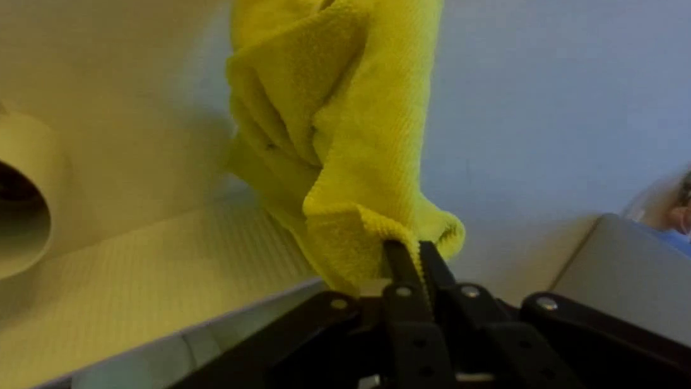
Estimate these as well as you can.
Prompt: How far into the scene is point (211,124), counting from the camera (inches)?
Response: 14.6 in or so.

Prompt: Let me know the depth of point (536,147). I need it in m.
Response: Approximately 0.498 m.

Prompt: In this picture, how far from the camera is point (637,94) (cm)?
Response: Maybe 51.1 cm.

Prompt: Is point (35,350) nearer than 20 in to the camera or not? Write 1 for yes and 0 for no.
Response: 1

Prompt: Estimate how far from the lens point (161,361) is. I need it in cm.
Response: The depth is 36.2 cm.

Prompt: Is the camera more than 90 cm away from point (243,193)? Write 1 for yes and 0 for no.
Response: 0

